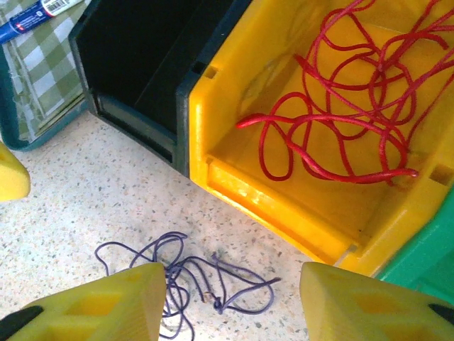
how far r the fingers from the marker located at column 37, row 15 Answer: 384 millimeters.
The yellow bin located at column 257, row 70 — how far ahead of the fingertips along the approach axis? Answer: 112 millimeters.
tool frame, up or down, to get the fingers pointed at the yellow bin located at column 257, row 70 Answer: Up.
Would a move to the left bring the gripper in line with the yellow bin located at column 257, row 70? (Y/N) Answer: N.
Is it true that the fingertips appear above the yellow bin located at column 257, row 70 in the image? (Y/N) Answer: N.
